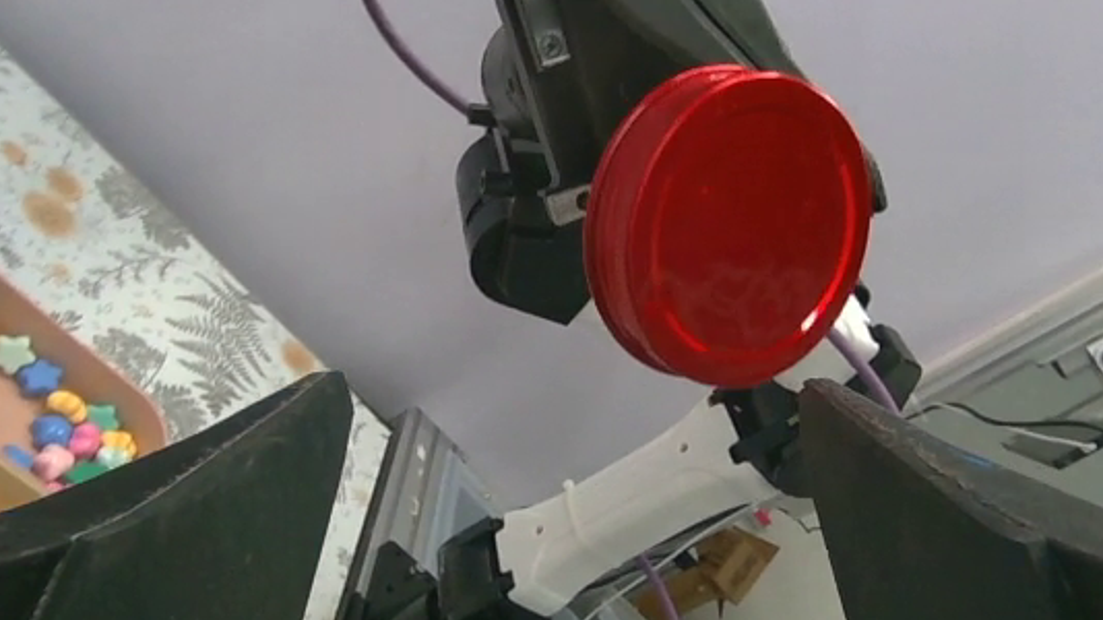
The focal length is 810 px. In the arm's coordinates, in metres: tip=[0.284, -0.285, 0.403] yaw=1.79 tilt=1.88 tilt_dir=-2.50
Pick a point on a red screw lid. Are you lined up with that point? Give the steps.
Red screw lid: at (730, 191)
Going straight down, the gripper lands at: (571, 390)
Error right in the picture ≈ -0.011 m, ignoring height (the point only appears right of the landing spot because of the viewpoint)
Error up in the picture ≈ 0.010 m
Picture right, in the arm's axes = (cos(yaw), sin(yaw)) = (cos(1.79), sin(1.79)) = (-0.217, 0.976)
Picture up, in the arm's axes = (-sin(yaw), cos(yaw)) = (-0.976, -0.217)
Move = error right × picture right + error up × picture up = -0.011 × (-0.217, 0.976) + 0.010 × (-0.976, -0.217) = (-0.007, -0.013) m
Target = tip + move = (0.284, -0.285) + (-0.007, -0.013) = (0.277, -0.298) m
Length of the move = √((-0.007)² + (-0.013)²) = 0.015 m
Lined up (within 0.02 m)? 0.015 < 0.02, so yes
